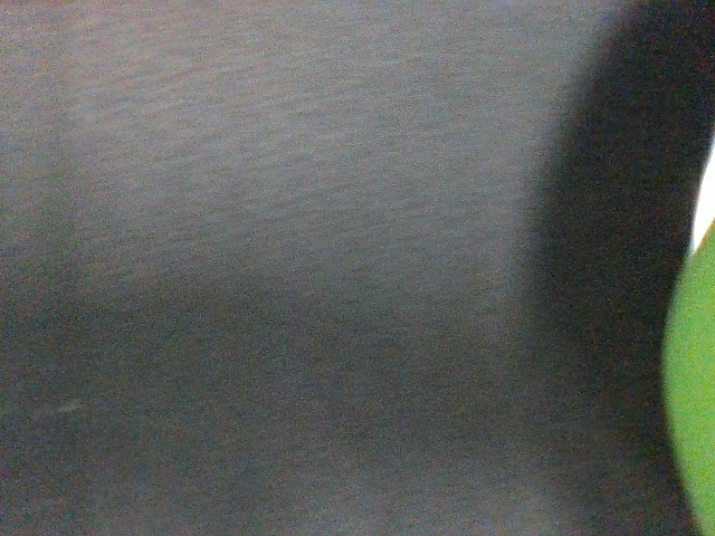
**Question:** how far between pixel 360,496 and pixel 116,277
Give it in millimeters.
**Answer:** approximately 73 mm

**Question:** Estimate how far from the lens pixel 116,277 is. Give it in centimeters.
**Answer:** approximately 15.3 cm

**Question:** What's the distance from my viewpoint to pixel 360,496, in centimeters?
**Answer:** approximately 15.3 cm

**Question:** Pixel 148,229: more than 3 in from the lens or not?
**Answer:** yes

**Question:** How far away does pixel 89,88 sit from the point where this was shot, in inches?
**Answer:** approximately 6.0 in

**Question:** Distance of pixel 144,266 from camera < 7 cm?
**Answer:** no

